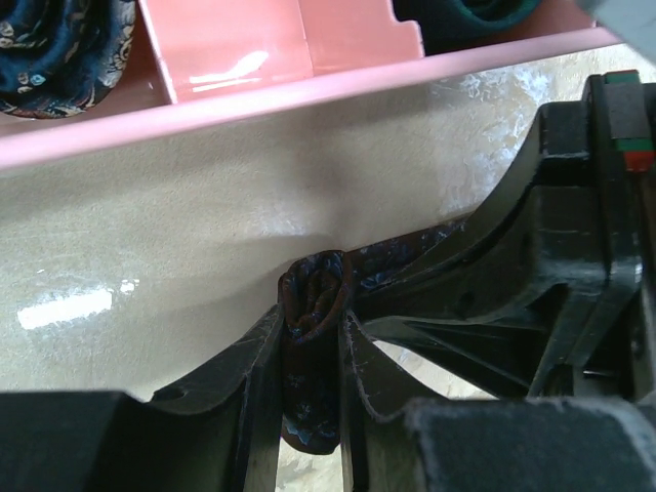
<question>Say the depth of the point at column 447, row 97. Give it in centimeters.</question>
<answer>19.1</answer>
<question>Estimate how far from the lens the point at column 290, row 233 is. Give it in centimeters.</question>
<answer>17.7</answer>
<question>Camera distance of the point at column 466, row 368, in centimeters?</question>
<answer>15.8</answer>
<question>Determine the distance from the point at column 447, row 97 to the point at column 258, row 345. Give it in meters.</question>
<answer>0.151</answer>
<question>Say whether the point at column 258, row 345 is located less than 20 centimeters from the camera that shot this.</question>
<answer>yes</answer>
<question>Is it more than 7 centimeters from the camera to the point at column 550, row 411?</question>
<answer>no</answer>
